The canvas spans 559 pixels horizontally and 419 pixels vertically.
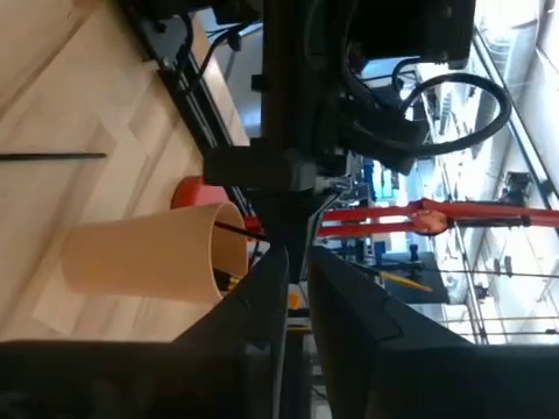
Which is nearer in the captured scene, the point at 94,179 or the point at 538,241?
the point at 94,179

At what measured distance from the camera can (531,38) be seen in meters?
4.146

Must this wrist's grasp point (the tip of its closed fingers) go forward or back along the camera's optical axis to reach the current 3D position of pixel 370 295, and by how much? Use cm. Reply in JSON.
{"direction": "back", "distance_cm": 3.5}

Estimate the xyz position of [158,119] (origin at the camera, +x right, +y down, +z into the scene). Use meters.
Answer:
(-0.143, -0.107, 0.440)

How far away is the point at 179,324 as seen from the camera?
447mm

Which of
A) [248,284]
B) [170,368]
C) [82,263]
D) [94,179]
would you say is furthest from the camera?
[94,179]

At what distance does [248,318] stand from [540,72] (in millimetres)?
5058

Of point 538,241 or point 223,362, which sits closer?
point 223,362

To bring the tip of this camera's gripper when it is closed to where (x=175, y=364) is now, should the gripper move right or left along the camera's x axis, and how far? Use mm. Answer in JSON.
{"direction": "left", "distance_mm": 16}

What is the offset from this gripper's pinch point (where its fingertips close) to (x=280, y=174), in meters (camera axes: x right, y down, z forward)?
(-0.007, -0.036, 0.069)

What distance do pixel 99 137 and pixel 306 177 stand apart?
0.240m

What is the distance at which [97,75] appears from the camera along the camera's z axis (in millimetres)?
341

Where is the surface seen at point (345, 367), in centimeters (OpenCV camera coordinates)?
(1.3, 3.1, 7.5)

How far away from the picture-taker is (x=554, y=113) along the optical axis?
12.720 feet

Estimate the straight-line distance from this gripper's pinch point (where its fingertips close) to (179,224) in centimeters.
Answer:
17.7

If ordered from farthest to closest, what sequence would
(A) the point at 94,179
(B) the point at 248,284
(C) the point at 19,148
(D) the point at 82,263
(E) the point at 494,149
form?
1. (E) the point at 494,149
2. (A) the point at 94,179
3. (D) the point at 82,263
4. (C) the point at 19,148
5. (B) the point at 248,284

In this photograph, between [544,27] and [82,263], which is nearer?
[82,263]

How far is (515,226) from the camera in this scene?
0.434m

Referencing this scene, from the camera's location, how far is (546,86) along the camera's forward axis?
156.40 inches

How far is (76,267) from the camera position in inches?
11.24

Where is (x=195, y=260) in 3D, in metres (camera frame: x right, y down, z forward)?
(-0.057, 0.034, 0.253)

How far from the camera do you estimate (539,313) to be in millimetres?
3713

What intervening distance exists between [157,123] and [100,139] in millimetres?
105

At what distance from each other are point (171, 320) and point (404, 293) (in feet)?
8.522

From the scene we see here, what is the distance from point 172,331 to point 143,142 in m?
0.217

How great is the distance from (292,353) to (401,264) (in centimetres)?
104.2

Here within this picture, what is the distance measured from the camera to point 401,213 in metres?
0.440
